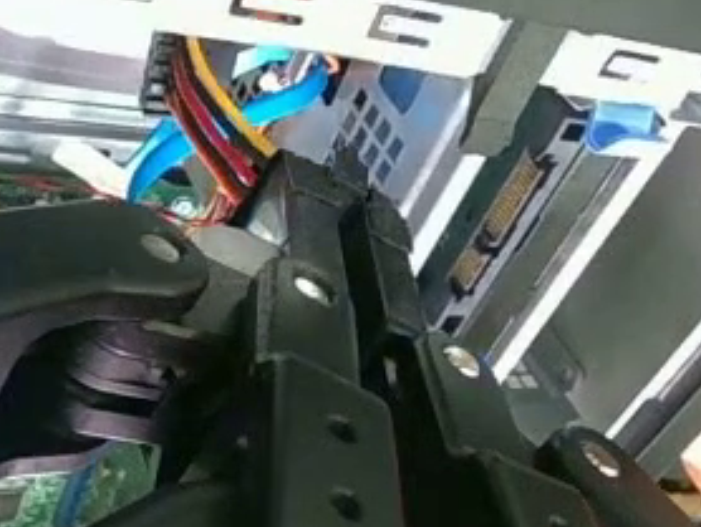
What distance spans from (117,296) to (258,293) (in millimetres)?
21

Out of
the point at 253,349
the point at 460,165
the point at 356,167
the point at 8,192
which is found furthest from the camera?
the point at 8,192

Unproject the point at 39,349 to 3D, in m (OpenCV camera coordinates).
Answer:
(-0.035, 0.010, 0.109)

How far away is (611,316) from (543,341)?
30 mm

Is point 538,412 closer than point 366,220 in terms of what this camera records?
No

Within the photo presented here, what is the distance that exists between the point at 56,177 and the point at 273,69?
135mm

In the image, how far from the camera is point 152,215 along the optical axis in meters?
0.12

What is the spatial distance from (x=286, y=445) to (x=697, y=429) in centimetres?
21.4

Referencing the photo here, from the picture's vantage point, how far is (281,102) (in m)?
0.23

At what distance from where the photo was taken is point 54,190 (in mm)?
331

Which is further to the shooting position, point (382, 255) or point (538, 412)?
point (538, 412)

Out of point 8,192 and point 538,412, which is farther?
point 8,192

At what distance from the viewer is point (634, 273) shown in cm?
29.5

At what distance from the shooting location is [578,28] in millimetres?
157

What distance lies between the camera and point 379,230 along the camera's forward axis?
155mm

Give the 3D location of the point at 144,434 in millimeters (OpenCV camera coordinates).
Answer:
(-24, 20, 114)

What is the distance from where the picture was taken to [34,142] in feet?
1.09

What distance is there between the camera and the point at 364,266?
14.8 centimetres

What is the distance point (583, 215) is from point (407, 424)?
0.380ft

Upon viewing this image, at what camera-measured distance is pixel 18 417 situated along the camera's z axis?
106 millimetres

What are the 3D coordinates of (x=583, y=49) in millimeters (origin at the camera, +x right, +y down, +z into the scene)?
(37, -35, 166)

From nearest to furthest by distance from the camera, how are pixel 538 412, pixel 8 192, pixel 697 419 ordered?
pixel 697 419
pixel 538 412
pixel 8 192
